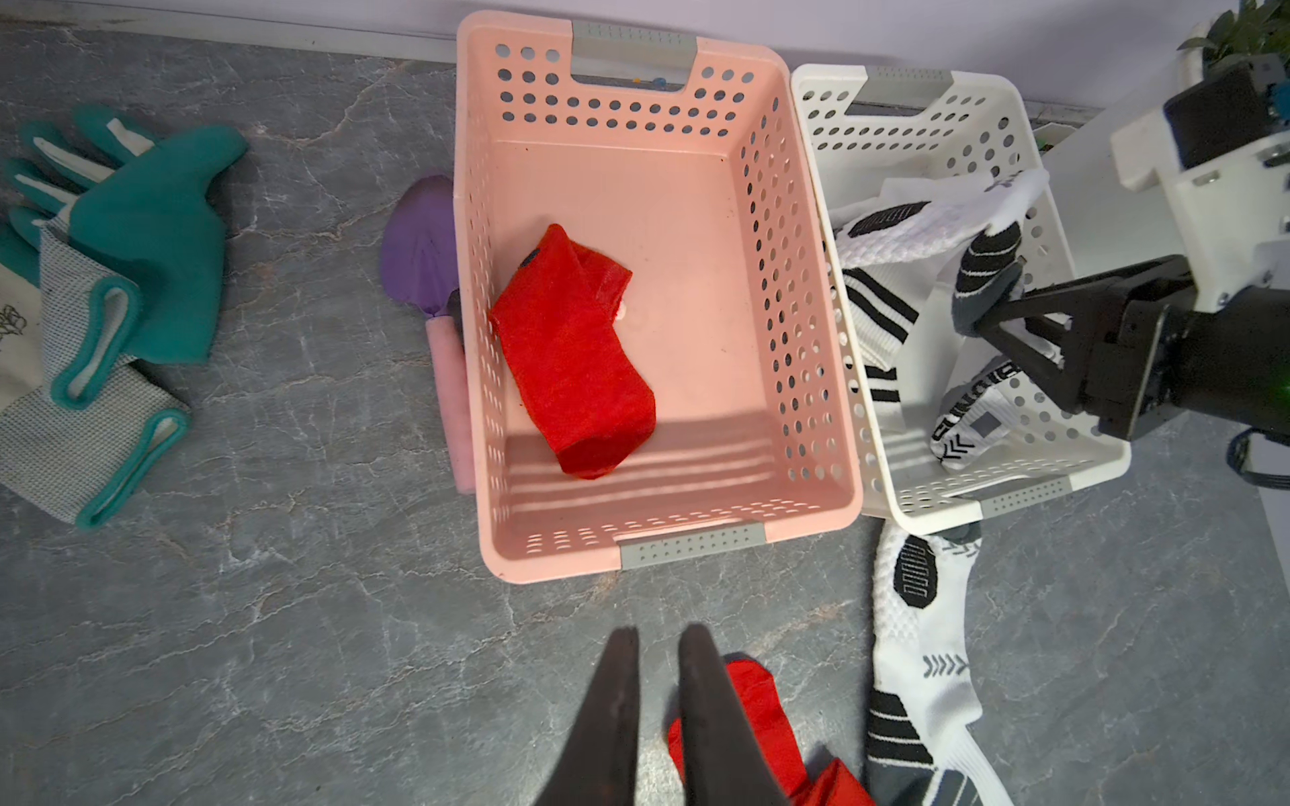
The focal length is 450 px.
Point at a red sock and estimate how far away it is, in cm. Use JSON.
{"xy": [584, 393], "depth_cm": 29.2}
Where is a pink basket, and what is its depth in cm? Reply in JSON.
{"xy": [669, 177], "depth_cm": 36.1}
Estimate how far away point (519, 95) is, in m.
0.30
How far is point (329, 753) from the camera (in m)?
0.25
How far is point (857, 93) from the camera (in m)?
0.33
